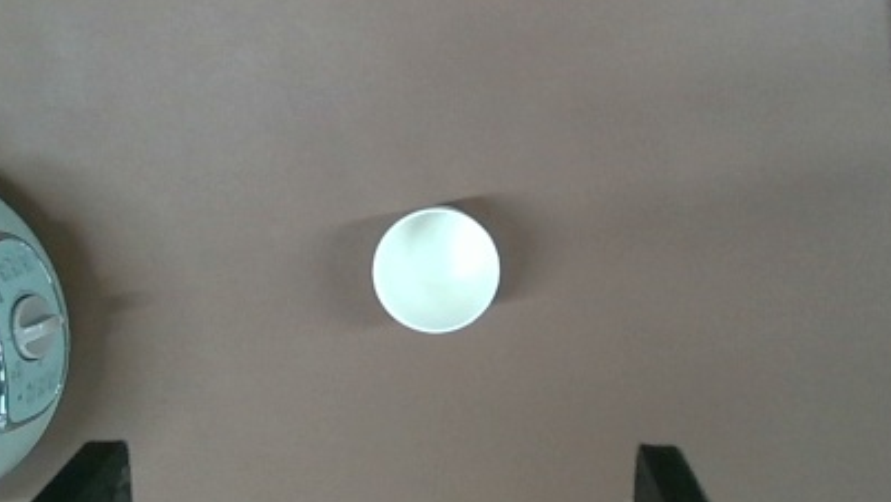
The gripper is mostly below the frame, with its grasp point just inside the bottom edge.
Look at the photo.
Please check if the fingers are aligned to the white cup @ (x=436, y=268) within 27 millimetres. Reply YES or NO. NO
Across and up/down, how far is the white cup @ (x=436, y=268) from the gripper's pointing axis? 1.0 centimetres to the right, then 4.5 centimetres down
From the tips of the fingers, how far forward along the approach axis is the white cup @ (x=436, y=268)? 42.4 centimetres
